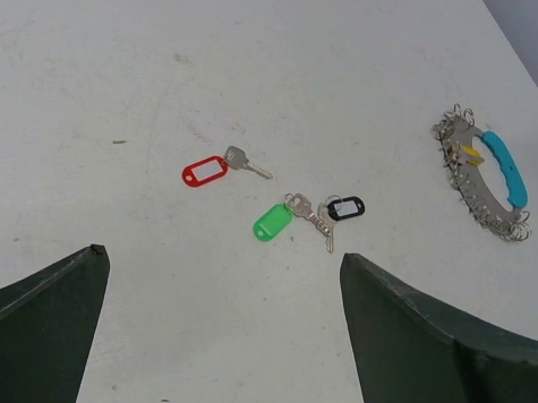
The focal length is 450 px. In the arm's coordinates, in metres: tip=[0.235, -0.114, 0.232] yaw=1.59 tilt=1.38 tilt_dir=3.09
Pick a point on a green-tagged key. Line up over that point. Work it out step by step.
Green-tagged key: at (278, 217)
Going straight down, the gripper lands at: (121, 358)
Error right in the picture ≈ 0.131 m
Error up in the picture ≈ 0.140 m
Picture right, in the arm's axes = (cos(yaw), sin(yaw)) = (cos(1.59), sin(1.59)) = (-0.019, 1.000)
Picture up, in the arm's axes = (-sin(yaw), cos(yaw)) = (-1.000, -0.019)
Move = error right · picture right + error up · picture up = 0.131 · (-0.019, 1.000) + 0.140 · (-1.000, -0.019) = (-0.142, 0.128) m
Goal = tip + move = (0.235, -0.114) + (-0.142, 0.128) = (0.093, 0.014) m
Length of the move = √((-0.142)² + 0.128²) = 0.191 m
Lined up before the move (within 0.02 m)? 0.191 ≥ 0.02, so no
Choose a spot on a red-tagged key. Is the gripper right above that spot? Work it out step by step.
Red-tagged key: at (202, 172)
Going straight down, the gripper lands at: (121, 358)
Error right in the picture ≈ 0.052 m
Error up in the picture ≈ 0.173 m
Picture right, in the arm's axes = (cos(yaw), sin(yaw)) = (cos(1.59), sin(1.59)) = (-0.019, 1.000)
Picture up, in the arm's axes = (-sin(yaw), cos(yaw)) = (-1.000, -0.019)
Move = error right · picture right + error up · picture up = 0.052 · (-0.019, 1.000) + 0.173 · (-1.000, -0.019) = (-0.174, 0.049) m
Goal = tip + move = (0.235, -0.114) + (-0.174, 0.049) = (0.061, -0.065) m
Length of the move = √((-0.174)² + 0.049²) = 0.181 m
Lined up (within 0.02 m)? 0.181 ≥ 0.02, so no
